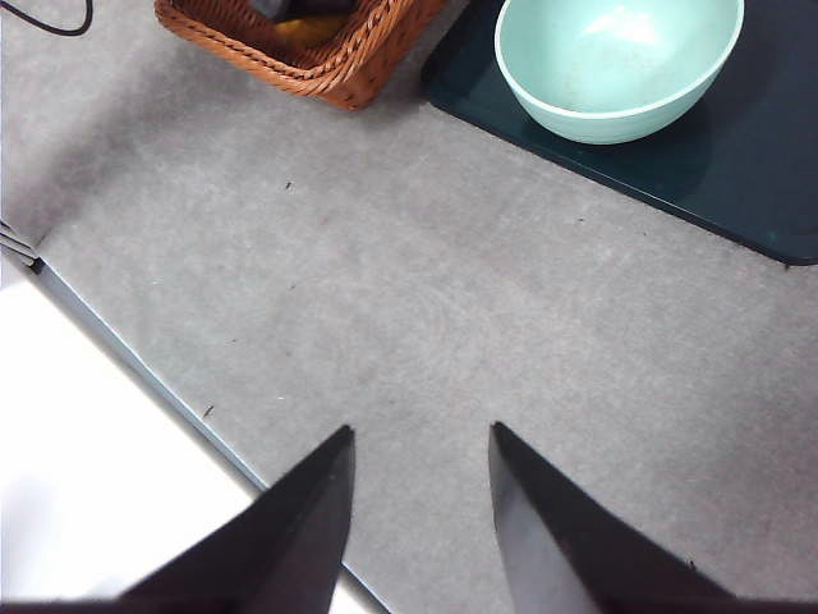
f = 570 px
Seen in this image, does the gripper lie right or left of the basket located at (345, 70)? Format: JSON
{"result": "right"}

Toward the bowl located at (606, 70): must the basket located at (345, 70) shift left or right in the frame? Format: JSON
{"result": "right"}

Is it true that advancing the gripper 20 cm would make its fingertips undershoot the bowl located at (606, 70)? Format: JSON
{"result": true}

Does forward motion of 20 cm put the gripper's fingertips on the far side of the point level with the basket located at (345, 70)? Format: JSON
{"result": false}

